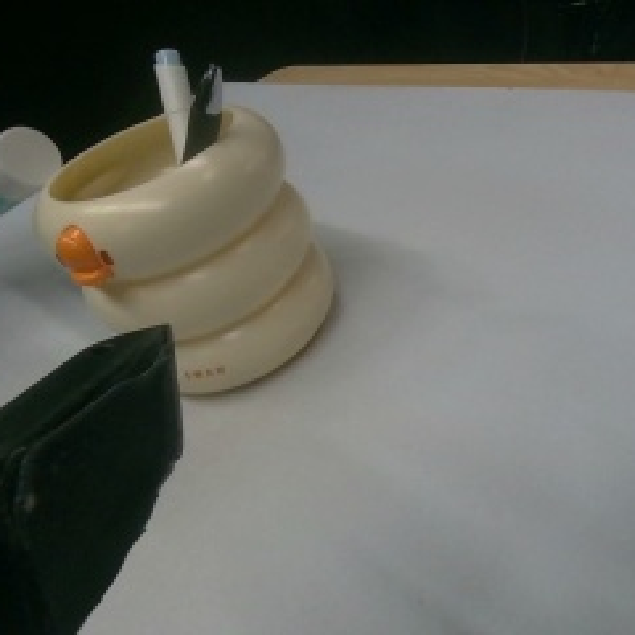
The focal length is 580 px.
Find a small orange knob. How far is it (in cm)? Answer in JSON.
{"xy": [85, 263], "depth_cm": 19.7}
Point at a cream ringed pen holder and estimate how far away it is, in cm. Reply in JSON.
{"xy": [183, 244], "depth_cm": 20.3}
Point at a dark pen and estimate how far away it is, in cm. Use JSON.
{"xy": [202, 130], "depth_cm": 20.9}
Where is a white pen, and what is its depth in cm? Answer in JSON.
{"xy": [175, 91], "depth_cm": 24.3}
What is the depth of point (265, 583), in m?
0.183
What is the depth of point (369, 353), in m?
0.253
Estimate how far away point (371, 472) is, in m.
0.205
